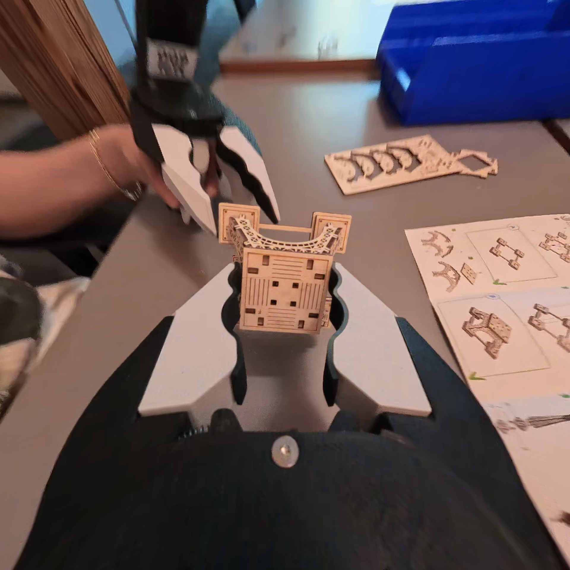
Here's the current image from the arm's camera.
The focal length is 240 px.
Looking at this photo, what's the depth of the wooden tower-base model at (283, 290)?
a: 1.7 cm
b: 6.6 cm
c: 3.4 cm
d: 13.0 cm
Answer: d
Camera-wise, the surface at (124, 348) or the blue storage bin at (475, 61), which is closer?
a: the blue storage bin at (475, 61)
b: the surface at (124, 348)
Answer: b
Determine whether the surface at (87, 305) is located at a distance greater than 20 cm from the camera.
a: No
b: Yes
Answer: b
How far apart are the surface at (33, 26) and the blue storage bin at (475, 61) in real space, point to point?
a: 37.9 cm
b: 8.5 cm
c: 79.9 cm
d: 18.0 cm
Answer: c
